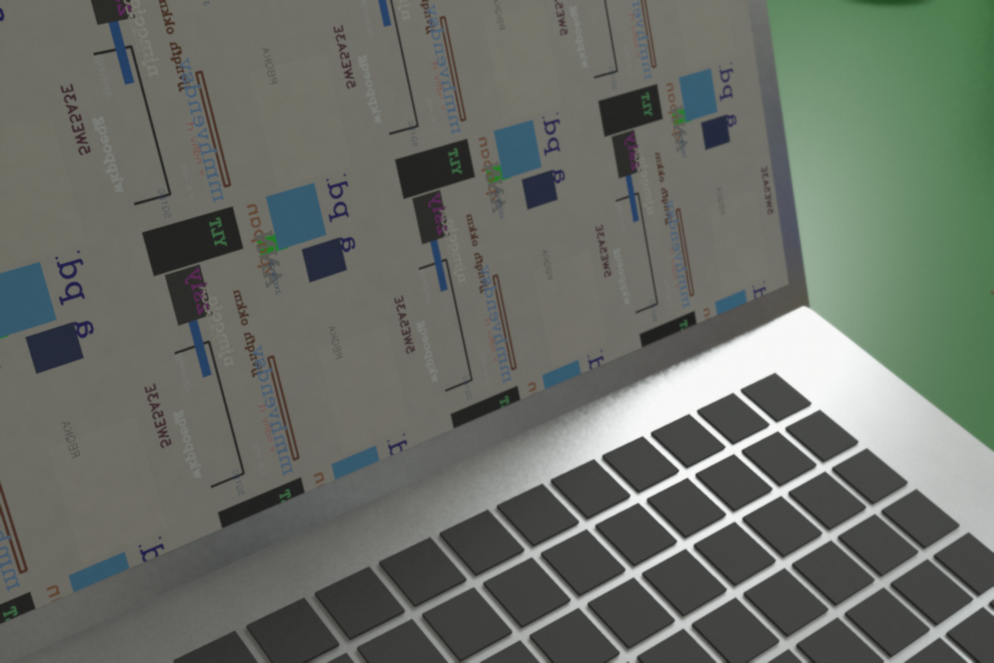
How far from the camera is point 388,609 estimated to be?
0.33m

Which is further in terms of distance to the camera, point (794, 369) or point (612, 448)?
point (794, 369)

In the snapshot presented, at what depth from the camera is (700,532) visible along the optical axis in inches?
14.45

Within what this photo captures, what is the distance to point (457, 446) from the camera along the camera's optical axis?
37.4cm

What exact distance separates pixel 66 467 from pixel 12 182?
66 millimetres

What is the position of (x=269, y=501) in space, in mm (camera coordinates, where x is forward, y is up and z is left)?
(340, -43, 57)

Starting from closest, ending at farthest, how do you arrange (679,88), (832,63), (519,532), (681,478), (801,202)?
(519,532) < (681,478) < (679,88) < (801,202) < (832,63)

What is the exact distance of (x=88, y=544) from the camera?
0.31 metres

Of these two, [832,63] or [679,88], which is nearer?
[679,88]

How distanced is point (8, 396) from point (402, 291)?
105mm

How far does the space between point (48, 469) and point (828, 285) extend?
0.943 ft

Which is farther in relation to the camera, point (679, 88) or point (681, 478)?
point (679, 88)

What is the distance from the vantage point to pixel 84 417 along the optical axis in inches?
12.21

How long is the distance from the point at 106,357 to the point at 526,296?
122 millimetres

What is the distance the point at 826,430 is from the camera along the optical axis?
0.41 meters

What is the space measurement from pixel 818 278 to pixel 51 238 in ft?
0.93

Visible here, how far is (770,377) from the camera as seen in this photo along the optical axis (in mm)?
420

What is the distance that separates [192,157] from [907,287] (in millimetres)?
281

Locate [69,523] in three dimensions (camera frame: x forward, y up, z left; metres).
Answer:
(0.310, -0.044, 0.098)

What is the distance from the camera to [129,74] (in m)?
0.31

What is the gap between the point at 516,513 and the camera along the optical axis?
361mm

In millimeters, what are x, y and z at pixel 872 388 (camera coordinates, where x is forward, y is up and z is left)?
(425, -18, -118)

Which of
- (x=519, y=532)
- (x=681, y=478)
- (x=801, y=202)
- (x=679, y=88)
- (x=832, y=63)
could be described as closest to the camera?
(x=519, y=532)
